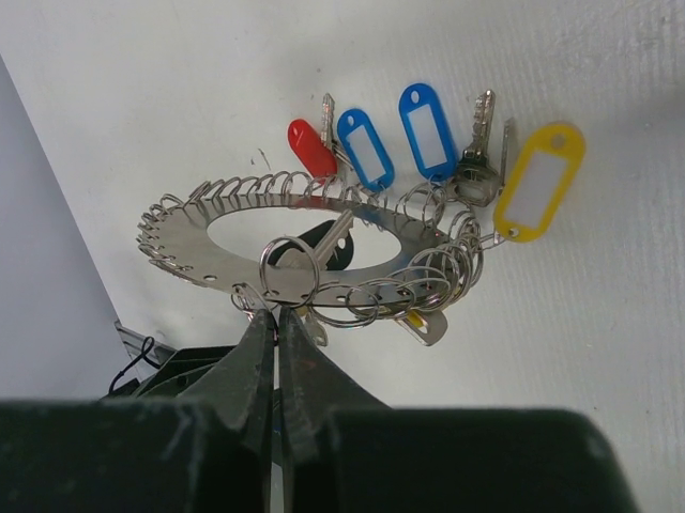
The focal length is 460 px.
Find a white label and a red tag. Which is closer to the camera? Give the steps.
White label: at (537, 186), depth ≈ 19.7 cm
Red tag: at (317, 159), depth ≈ 28.6 cm
Compare the depths: 19.7 < 28.6
Closer to the camera: white label
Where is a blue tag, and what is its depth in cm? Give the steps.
Position in the image: (424, 122)
Edge pixels: (412, 86), (444, 180)
Apparent size = √((444 − 412)² + (180 − 86)²) = 99 px
Actual size ≈ 4.8 cm
Depth = focal length × actual size / apparent size = 460 × 4.8 / 99 = 22.3 cm
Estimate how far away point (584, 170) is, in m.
0.182
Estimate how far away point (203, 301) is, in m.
0.532
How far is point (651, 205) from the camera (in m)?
0.171
